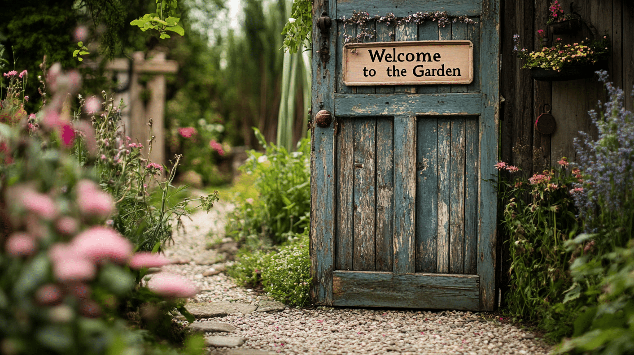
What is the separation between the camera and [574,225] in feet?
7.24

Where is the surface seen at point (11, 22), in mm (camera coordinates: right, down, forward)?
(-2248, -1143, 3330)

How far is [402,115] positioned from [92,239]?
1.93 metres

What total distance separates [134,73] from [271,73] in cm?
284

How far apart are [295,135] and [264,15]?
2.31 meters

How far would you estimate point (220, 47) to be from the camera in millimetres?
9412

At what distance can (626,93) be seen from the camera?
7.72 ft

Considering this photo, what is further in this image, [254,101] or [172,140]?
[254,101]

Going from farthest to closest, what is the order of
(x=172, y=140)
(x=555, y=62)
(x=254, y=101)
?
(x=254, y=101) → (x=172, y=140) → (x=555, y=62)

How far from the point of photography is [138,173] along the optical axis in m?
2.20

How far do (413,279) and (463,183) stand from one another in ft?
2.05

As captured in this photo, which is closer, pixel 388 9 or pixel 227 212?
pixel 388 9

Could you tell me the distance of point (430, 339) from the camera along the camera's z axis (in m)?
2.21

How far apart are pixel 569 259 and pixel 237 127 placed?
8.07 meters

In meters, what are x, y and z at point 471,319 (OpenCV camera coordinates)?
(0.85, 0.78, 2.46)

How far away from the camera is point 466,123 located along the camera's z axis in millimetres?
2569

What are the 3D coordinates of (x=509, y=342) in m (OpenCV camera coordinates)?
(0.91, 0.78, 2.13)

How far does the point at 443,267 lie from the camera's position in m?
2.60

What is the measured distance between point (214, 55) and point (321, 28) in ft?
23.3

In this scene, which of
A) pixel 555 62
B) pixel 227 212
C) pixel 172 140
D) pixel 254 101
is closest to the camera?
pixel 555 62

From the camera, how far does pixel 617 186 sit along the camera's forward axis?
1926mm

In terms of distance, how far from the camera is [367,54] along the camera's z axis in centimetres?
261

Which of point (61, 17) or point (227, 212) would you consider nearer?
point (61, 17)
